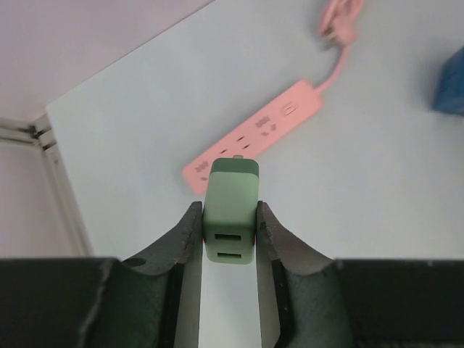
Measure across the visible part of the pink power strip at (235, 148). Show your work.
Real span ≈ 20.5 cm
Edges: (188, 183), (315, 91)
Span in the image = √((315 − 188)² + (183 − 91)²) = 157 px
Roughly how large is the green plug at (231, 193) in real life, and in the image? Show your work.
Real span ≈ 5.3 cm
Edges: (226, 262), (234, 157)
Span in the image = √((234 − 226)² + (262 − 157)²) = 105 px
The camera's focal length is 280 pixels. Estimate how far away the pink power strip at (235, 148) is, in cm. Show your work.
Depth = focal length × real span / span in the image = 280 × 20.5 / 157 = 36.6 cm
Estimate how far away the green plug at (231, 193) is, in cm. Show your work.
Depth = focal length × real span / span in the image = 280 × 5.3 / 105 = 14.1 cm
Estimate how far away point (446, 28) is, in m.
0.339
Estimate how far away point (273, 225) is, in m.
0.108
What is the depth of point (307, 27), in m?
0.377
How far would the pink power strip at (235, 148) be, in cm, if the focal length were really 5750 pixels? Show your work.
Depth = focal length × real span / span in the image = 5750 × 20.5 / 157 = 750.8 cm
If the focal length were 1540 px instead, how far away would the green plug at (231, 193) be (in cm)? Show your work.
Depth = focal length × real span / span in the image = 1540 × 5.3 / 105 = 77.7 cm
